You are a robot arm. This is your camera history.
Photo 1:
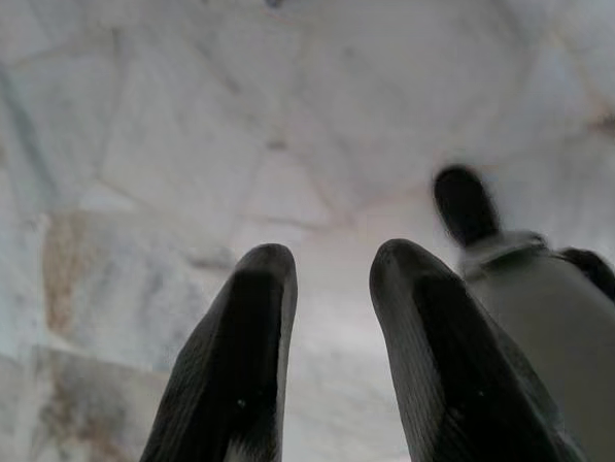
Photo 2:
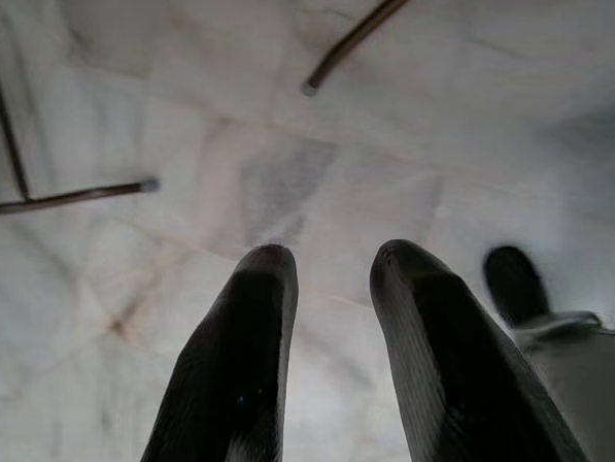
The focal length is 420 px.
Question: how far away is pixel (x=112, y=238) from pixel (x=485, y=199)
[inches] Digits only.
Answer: 29.1

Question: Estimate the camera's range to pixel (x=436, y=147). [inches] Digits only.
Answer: 25.9

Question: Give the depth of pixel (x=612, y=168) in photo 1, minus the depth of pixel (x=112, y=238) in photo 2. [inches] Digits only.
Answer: -12.9

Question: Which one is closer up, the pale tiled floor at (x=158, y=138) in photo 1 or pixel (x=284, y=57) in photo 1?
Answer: pixel (x=284, y=57) in photo 1

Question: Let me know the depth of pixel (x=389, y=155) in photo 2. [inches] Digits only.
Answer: 26.8

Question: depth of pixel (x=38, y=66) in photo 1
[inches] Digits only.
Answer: 34.5

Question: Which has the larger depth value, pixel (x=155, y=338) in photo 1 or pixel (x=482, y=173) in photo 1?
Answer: pixel (x=155, y=338) in photo 1

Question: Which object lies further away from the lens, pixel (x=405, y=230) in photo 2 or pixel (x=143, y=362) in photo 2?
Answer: pixel (x=143, y=362) in photo 2

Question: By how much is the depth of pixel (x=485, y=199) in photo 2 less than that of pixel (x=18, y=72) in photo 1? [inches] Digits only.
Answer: 10.1

